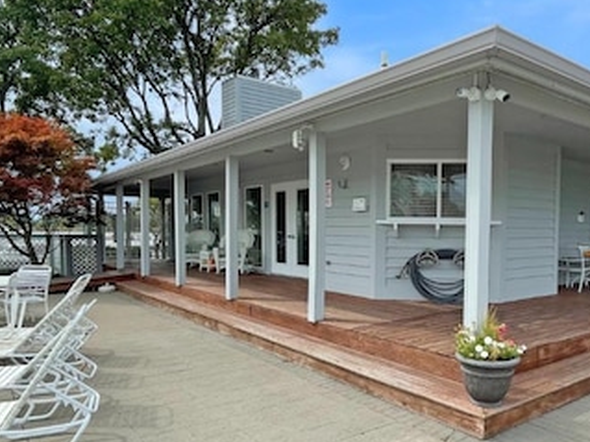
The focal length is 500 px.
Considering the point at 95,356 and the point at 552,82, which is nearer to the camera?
the point at 552,82

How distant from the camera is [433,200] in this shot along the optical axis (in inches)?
268

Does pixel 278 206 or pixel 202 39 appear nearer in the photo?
pixel 278 206

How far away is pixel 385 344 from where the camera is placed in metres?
4.68

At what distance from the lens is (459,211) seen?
6693mm

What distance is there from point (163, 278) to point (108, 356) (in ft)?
17.3

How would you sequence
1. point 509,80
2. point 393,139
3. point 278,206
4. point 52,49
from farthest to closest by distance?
point 52,49, point 278,206, point 393,139, point 509,80

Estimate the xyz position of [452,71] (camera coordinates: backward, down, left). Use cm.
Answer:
(-384, -117, -125)

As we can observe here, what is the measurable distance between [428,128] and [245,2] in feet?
45.2

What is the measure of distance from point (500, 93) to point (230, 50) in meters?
16.9

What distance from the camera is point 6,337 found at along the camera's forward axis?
5800 millimetres

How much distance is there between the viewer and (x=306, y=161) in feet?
29.9

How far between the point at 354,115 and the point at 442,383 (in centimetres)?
284

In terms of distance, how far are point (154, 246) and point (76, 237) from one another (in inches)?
291

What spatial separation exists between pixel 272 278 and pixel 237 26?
465 inches

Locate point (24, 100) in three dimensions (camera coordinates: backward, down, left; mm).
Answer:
(-18569, -3733, 8316)

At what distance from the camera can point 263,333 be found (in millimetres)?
6099

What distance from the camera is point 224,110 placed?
39.9 ft

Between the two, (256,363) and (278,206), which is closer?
(256,363)

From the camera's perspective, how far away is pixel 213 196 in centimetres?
1395

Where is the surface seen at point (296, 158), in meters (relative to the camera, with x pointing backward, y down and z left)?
(-9.32, -1.11, -0.13)

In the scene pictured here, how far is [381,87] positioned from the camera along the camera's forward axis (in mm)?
4519

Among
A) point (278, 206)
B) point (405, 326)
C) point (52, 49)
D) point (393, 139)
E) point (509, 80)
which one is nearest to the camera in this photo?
point (509, 80)
